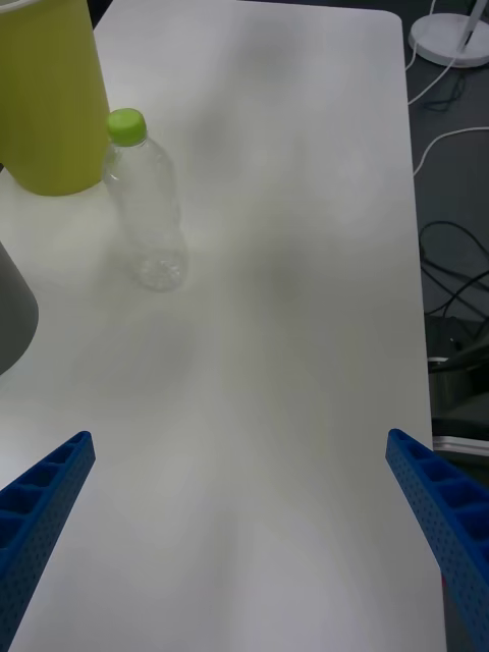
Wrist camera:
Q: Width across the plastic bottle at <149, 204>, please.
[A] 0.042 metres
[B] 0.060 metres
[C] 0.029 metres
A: B
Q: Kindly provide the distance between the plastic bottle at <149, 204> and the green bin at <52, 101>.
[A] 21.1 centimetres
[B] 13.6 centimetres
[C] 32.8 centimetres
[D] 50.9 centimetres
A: A
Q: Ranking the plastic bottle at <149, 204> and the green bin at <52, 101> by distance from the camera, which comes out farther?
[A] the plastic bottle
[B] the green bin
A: B
